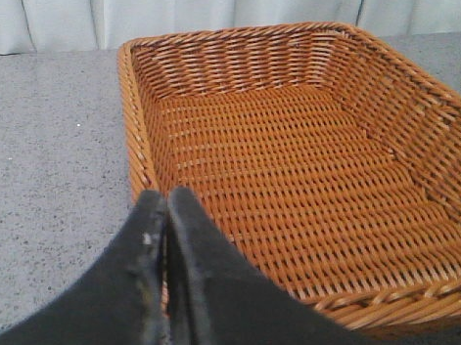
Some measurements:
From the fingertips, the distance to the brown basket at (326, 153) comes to 296 mm.
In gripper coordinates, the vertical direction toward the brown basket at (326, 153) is down.
